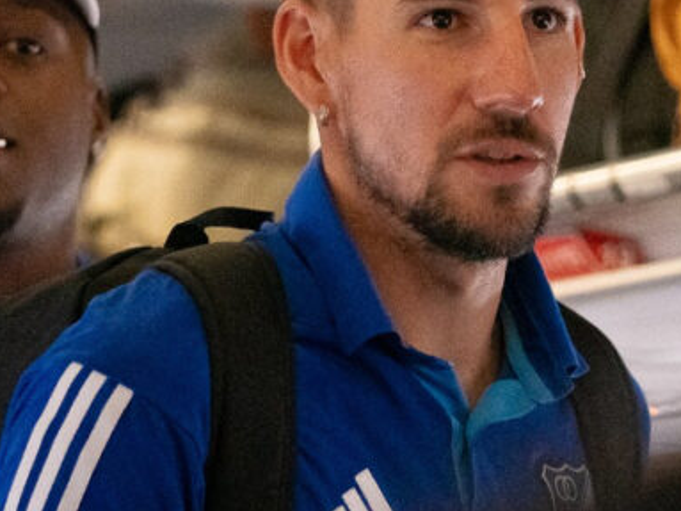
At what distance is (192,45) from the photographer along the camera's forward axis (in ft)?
13.6

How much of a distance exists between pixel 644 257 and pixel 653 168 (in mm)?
333

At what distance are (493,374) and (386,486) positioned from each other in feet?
0.71

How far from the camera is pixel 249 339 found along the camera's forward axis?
1387 millimetres

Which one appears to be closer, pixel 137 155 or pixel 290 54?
pixel 290 54

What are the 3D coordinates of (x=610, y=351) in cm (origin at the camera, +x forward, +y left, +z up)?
(173, -24, -8)

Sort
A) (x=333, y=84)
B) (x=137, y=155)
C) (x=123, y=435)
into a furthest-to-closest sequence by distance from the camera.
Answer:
(x=137, y=155)
(x=333, y=84)
(x=123, y=435)

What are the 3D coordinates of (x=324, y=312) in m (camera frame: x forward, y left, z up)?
(1.45, 0.01, -0.04)

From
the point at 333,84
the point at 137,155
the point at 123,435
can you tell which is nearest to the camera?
the point at 123,435

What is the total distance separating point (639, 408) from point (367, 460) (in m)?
0.41

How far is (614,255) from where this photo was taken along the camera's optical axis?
305 cm

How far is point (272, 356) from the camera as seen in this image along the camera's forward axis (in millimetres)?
1389

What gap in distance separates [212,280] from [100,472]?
0.59 feet

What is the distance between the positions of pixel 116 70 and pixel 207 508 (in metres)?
3.07

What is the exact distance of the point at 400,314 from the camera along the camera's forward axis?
1.53 meters

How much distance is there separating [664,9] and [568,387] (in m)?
1.34

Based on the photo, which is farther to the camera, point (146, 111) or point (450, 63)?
point (146, 111)

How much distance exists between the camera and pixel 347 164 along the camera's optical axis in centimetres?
155

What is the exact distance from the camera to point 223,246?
148 cm

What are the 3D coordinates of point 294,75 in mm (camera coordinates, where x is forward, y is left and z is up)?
(1605, 38, 148)

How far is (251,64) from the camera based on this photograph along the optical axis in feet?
12.6

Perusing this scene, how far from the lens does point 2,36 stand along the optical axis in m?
2.14
